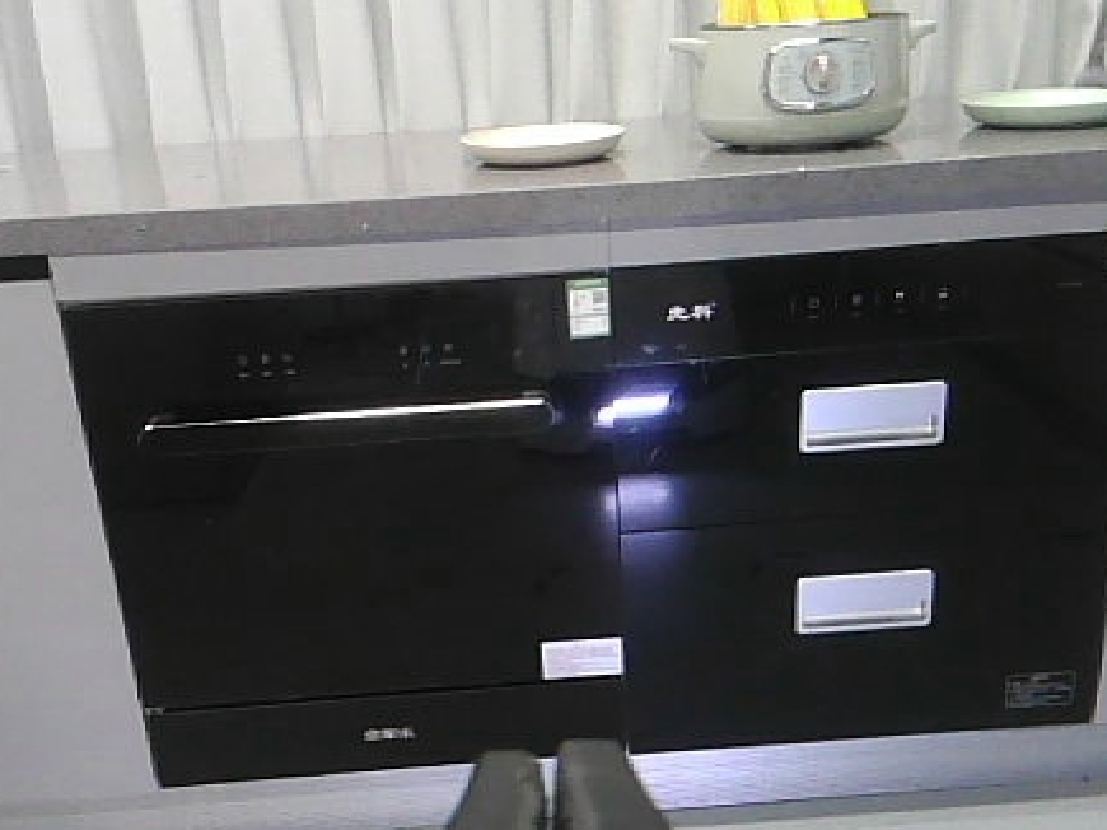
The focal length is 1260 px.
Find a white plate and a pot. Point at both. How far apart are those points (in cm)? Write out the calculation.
White plate: at (548, 141), depth ≈ 148.7 cm
Pot: at (807, 82), depth ≈ 135.9 cm
Offset in the image plane ≈ 27.8 cm
Depth offset = 148.7 − 135.9 = 12.8 cm
Distance = √(offset in the image plane² + depth offset²) = √(27.8² + 12.8²) = 30.6 cm
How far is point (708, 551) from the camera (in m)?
1.49
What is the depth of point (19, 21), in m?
1.84
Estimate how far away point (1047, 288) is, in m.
1.38
